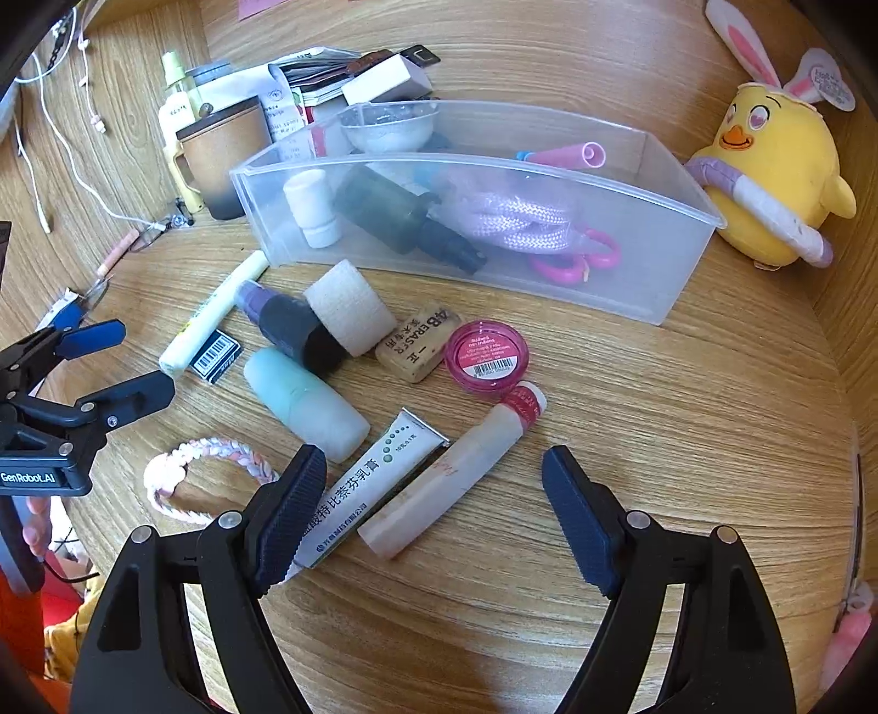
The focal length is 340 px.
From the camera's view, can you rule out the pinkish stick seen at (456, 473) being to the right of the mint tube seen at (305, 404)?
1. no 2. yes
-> 1
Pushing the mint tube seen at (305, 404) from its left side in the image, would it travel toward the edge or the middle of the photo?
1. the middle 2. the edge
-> 1
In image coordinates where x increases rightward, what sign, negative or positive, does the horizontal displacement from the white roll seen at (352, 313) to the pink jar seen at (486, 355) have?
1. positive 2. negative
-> 1
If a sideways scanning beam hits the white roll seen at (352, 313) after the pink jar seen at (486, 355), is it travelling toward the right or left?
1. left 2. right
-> 1
